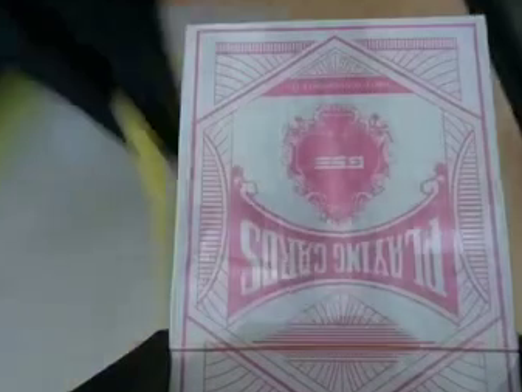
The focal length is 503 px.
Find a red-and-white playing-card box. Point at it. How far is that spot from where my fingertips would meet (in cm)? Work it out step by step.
Where the fingertips would meet: at (315, 353), depth ≈ 11.0 cm
Red-and-white playing-card box: at (341, 214), depth ≈ 10.5 cm
Forward = object depth − fingertip depth = 10.5 − 11.0 = -0.5 cm
Right of the fingertips ≈ 0.5 cm
Down from the fingertips ≈ -3.0 cm
Straight-line distance = √(forward² + right² + down²) = √((-0.5)² + 0.5² + (-3.0)²) = 3.1 cm
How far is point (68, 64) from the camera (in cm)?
18.0
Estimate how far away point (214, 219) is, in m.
0.107
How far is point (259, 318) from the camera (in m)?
0.101
